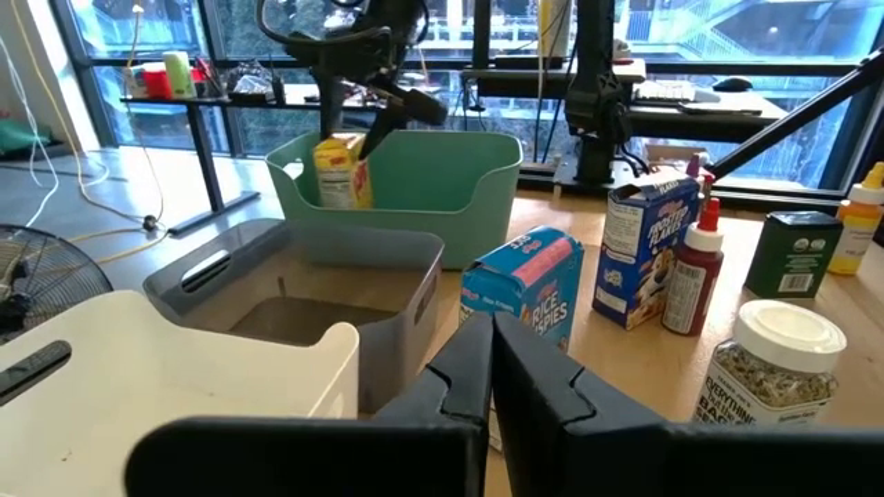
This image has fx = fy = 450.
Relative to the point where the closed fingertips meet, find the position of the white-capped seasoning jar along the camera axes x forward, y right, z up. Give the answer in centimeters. (10.7, 14.8, -4.5)
